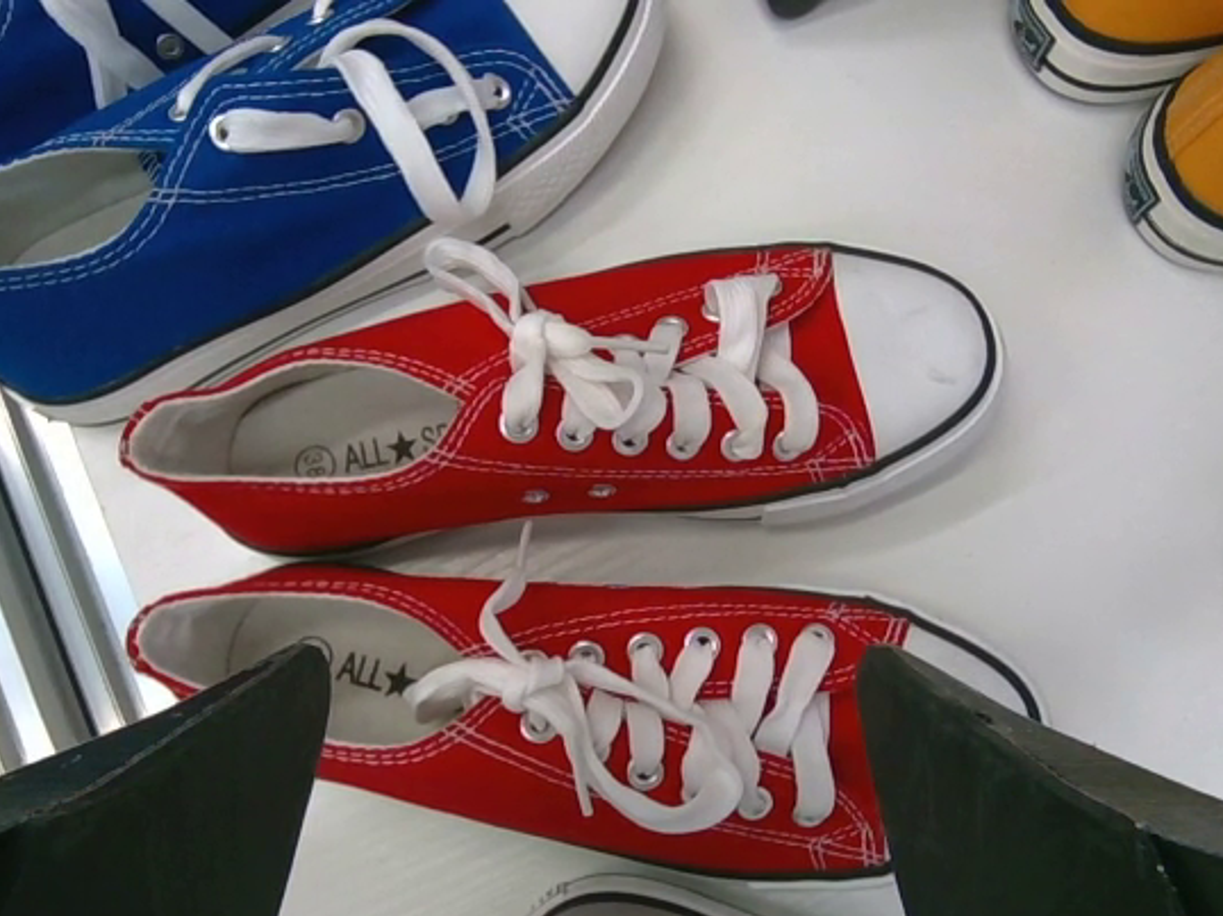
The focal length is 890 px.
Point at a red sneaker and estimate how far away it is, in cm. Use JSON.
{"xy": [776, 385], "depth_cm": 25.0}
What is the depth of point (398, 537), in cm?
26.9
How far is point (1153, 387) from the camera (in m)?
0.30
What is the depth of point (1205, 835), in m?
0.07
